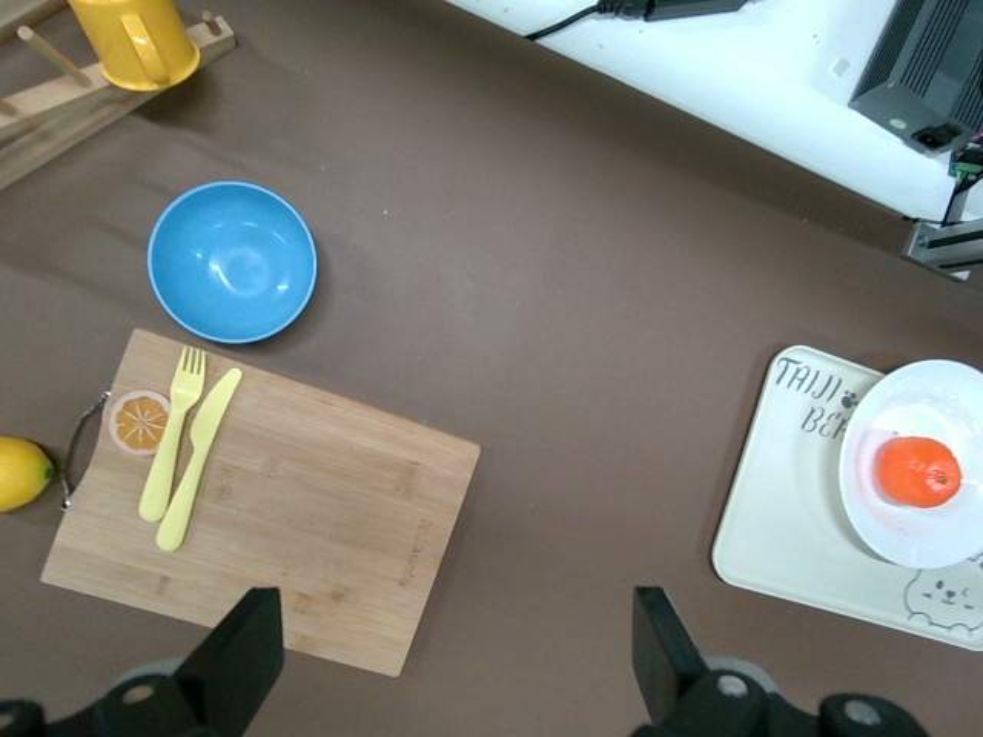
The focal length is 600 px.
The orange located at (916, 469) lies at roughly 61.0 centimetres from the camera.
The blue bowl is approximately 13.4 centimetres in width.
Comparing the blue bowl with the plate located at (930, 398), the object at greater depth is the plate.
The cutting board appears at a camera distance of 55.7 centimetres.
The photo places the lemon located at (25, 467) at a depth of 49.2 centimetres.
